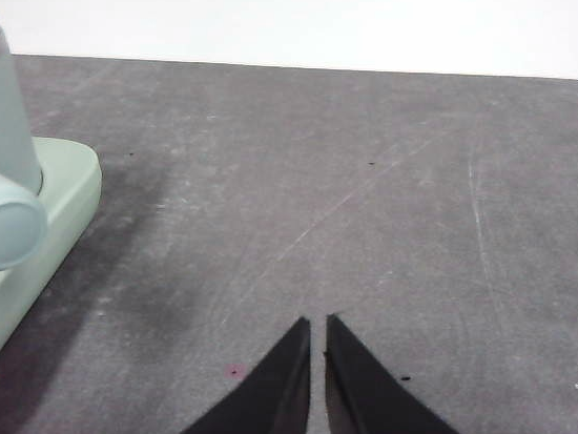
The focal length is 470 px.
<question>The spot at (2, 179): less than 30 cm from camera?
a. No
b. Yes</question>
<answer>b.</answer>
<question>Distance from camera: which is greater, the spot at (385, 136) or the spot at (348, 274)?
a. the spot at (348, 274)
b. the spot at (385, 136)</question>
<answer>b.</answer>
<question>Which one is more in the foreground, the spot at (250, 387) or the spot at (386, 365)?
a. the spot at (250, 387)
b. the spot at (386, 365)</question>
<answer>a.</answer>
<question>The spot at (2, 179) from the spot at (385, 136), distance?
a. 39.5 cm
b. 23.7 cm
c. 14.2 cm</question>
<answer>a.</answer>
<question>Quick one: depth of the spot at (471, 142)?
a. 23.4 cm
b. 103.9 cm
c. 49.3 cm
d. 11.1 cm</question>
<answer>c.</answer>
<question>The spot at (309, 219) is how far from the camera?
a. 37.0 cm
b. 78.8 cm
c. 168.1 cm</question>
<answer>a.</answer>
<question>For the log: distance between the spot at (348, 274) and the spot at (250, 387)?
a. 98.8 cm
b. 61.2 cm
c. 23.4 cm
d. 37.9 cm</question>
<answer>c.</answer>
